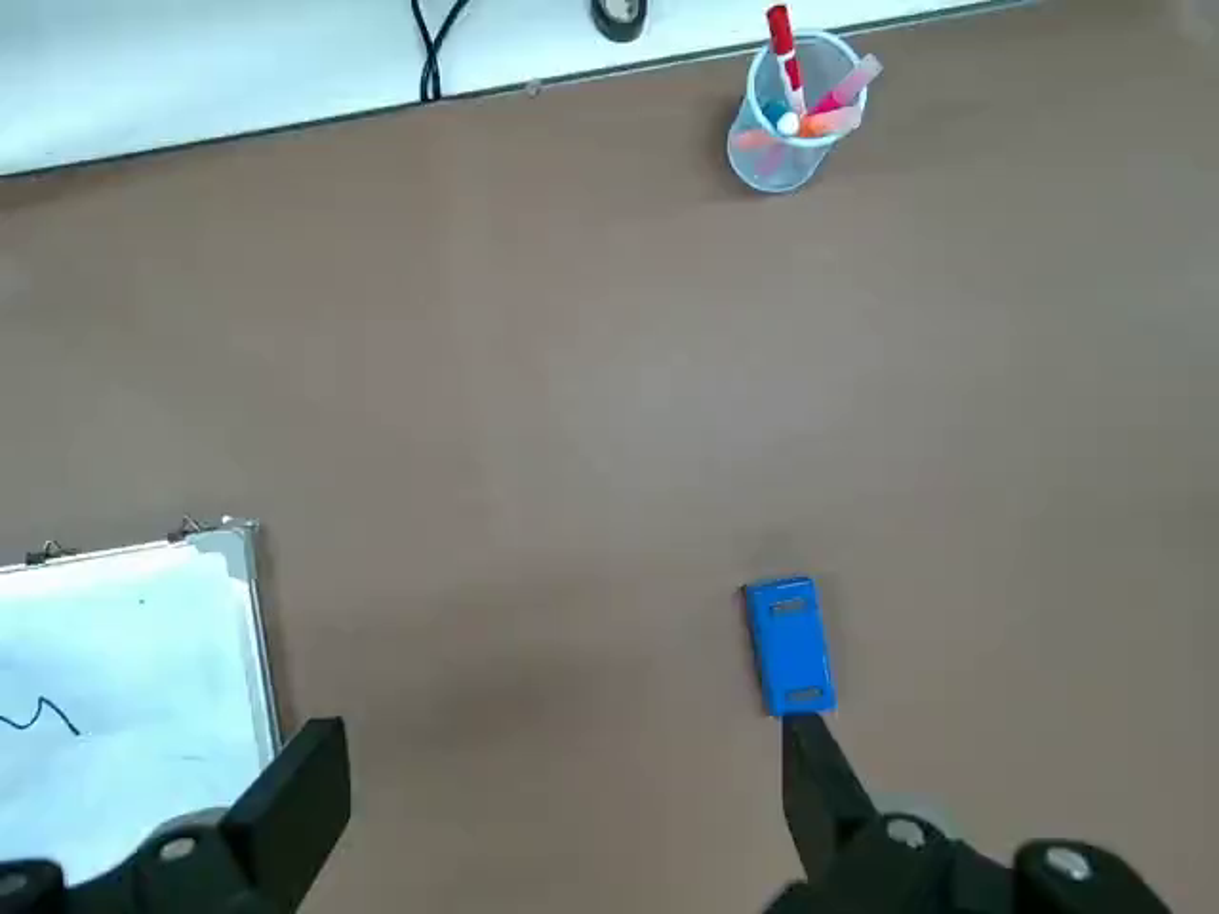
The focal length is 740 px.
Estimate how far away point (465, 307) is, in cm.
62.8
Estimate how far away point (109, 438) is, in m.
0.622
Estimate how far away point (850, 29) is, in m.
0.638
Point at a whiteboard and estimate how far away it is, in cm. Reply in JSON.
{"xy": [141, 642], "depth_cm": 61.2}
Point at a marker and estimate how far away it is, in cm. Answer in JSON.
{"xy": [781, 27], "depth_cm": 51.7}
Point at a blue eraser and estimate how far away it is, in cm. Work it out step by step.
Position in the image: (785, 617)
Endpoints: (754, 653), (825, 640)
Apparent span = sqrt((825 - 754)**2 + (653 - 640)**2) = 72 px
True span ~ 5.8 cm
Distance = focal length * true span / apparent span = 740 * 5.8 / 72 = 59.6 cm
